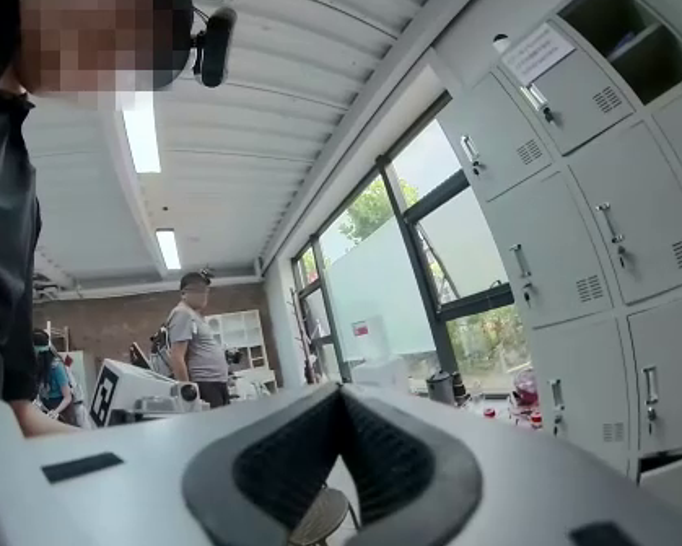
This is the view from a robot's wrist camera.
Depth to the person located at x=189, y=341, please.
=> 58 inches.
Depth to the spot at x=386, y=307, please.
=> 97 inches.
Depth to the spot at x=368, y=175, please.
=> 97 inches.
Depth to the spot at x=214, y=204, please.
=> 108 inches.
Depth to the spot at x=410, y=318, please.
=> 86 inches.
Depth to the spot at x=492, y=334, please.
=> 61 inches.
